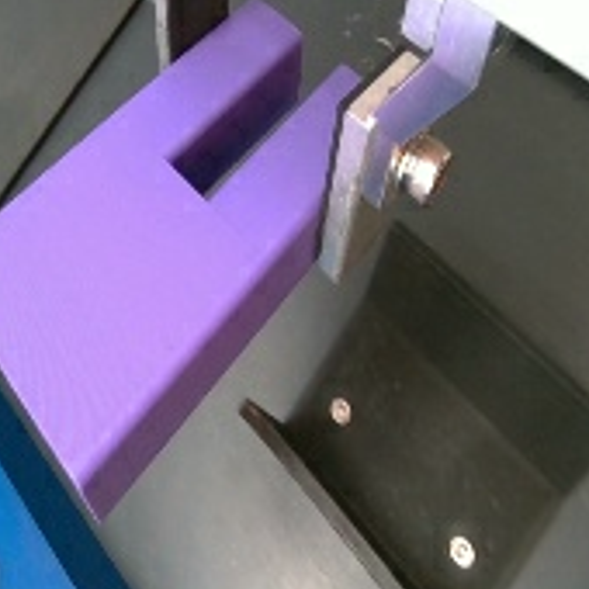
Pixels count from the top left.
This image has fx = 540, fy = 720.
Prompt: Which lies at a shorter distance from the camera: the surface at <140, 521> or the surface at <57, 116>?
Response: Measured from the camera, the closer of the surface at <140, 521> and the surface at <57, 116> is the surface at <140, 521>.

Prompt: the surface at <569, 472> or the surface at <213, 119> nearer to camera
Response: Between the surface at <213, 119> and the surface at <569, 472>, the nearer to the camera turns out to be the surface at <213, 119>.

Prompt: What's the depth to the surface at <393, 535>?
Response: In camera coordinates, the surface at <393, 535> has a depth of 0.282m.

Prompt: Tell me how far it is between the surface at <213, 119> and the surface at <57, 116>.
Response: The segment joining the surface at <213, 119> and the surface at <57, 116> has a length of 0.310m.

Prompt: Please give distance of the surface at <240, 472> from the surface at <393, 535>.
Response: Going straight from the surface at <240, 472> to the surface at <393, 535> covers 0.086m.

